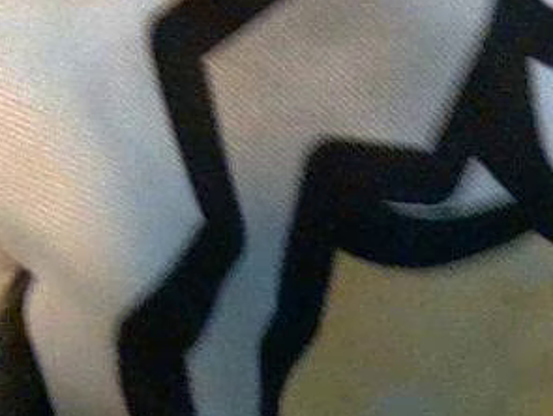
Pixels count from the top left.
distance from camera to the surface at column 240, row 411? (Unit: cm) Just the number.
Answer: 7.3
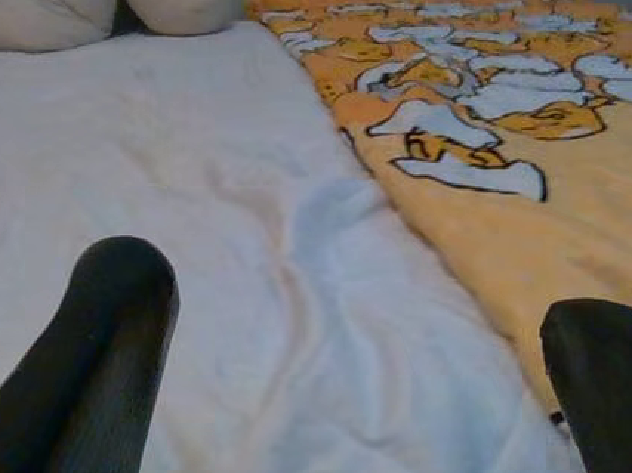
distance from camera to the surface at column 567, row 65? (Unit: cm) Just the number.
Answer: 87.8
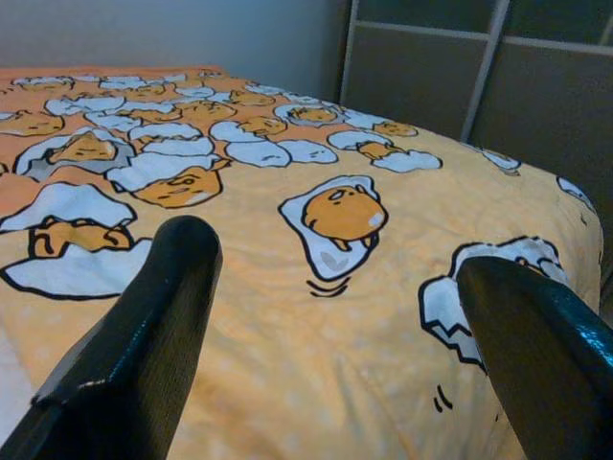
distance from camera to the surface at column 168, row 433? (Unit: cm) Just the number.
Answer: 7.4
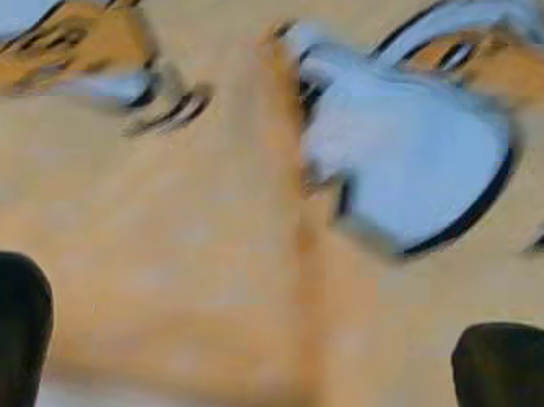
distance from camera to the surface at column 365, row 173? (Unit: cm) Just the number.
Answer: 24.3
